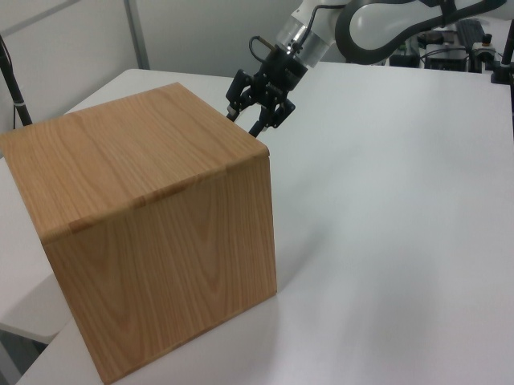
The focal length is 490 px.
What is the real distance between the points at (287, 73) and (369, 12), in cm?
18.6
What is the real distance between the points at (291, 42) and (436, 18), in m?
0.234
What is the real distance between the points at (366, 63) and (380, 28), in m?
0.058
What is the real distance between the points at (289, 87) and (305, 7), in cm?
13.6
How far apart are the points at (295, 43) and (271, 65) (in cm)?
6.0
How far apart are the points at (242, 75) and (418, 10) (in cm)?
30.4
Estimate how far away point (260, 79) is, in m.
0.869
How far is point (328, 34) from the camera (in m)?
0.832
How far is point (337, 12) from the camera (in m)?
0.810
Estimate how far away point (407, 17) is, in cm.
71.7
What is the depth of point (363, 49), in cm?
73.2
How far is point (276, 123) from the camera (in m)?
0.944
